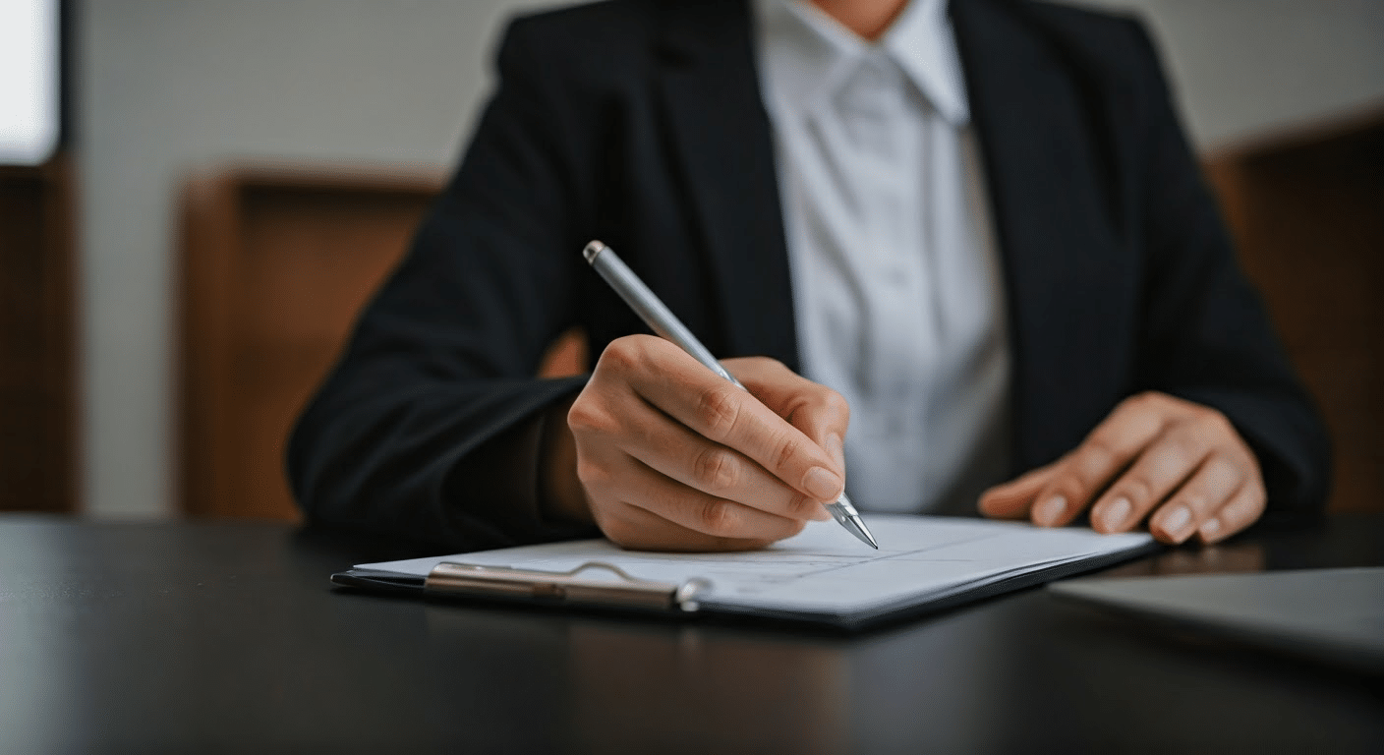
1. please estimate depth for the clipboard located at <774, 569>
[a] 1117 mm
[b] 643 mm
b
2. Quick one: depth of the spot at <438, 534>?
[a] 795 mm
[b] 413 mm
a
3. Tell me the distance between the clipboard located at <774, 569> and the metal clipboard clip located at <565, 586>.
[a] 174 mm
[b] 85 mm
b
